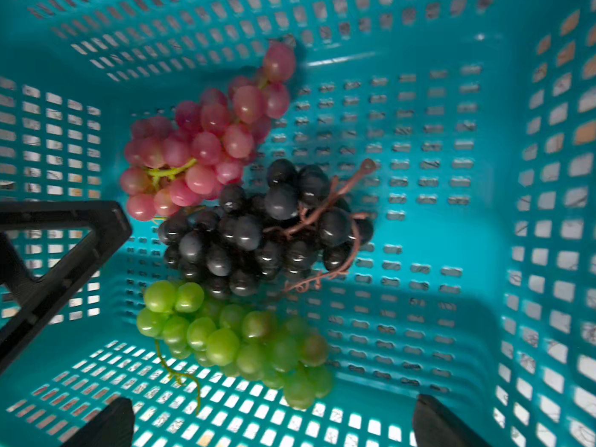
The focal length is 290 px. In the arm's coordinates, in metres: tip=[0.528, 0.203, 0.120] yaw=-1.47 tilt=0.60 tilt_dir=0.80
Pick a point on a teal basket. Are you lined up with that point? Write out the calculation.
Teal basket: pixel (501, 302)
Where the gripper would land, going straight down: (333, 331)
Error right in the image ≈ 0.087 m
Error up in the image ≈ 0.025 m
Image right, in the arm's axes = (cos(yaw), sin(yaw)) = (cos(-1.47), sin(-1.47)) = (0.101, -0.995)
Image up, in the arm's axes = (-sin(yaw), cos(yaw)) = (0.995, 0.101)
Move = error right · image right + error up · image up = 0.087 · (0.101, -0.995) + 0.025 · (0.995, 0.101) = (0.034, -0.084) m
New position = tip + move = (0.528, 0.203) + (0.034, -0.084) = (0.562, 0.119) m
Distance to move = √(0.034² + (-0.084)²) = 0.091 m
Lined up (within 0.02 m)? 0.091 ≥ 0.02, so no
